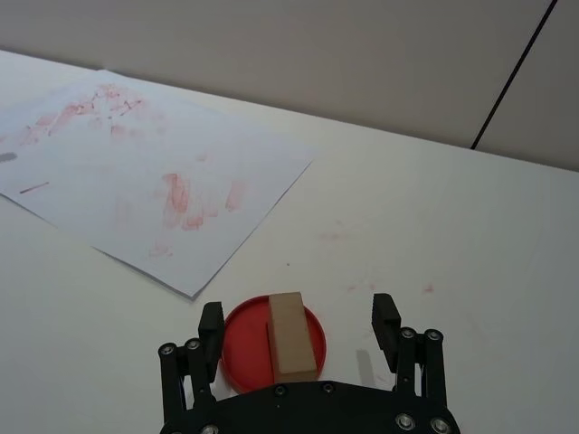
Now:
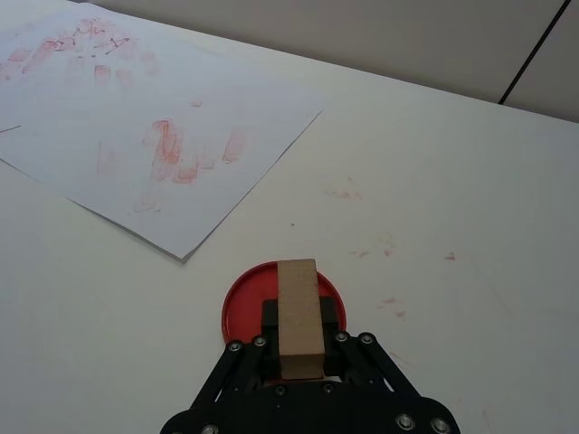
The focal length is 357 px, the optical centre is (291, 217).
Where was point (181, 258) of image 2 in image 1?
[191, 296]
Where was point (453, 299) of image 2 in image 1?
[433, 328]
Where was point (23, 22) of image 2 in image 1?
[49, 90]
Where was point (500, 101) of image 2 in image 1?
[472, 147]
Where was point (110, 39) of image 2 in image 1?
[124, 102]
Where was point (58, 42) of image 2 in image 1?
[79, 107]
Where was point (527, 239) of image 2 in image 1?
[498, 271]
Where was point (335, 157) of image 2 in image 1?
[325, 202]
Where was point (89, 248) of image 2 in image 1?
[109, 289]
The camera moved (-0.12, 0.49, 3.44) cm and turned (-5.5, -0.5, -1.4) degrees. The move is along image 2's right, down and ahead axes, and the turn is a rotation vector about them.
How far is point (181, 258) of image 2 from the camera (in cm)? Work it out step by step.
In image 1: (191, 296)
Lens distortion: small
Corrected for the turn = (191, 296) rotated by (5.5, 0.5, 1.4) degrees = (194, 258)
Shift in x = 194 - 181 = 13 px
Pixels from centre = 194 - 291 = -97 px
Depth = (focal length × move right - pixels from centre × move ahead) / shift = (357 × (-0.12) - (-97) × 3.44) / 13 = (-42.84 - (-333.68)) / 13 = 290.84 / 13 = 22.4 cm
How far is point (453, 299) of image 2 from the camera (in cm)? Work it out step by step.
In image 1: (433, 328)
Lens distortion: small
Corrected for the turn = (433, 328) rotated by (5.5, 0.5, 1.4) degrees = (431, 295)
Shift in x = 431 - 453 = -22 px
Pixels from centre = 431 - 291 = 140 px
Depth = (focal length × move right - pixels from centre × move ahead) / shift = (357 × (-0.12) - 140 × 3.44) / (-22) = (-42.84 - 481.6) / (-22) = -524.44 / (-22) = 23.8 cm
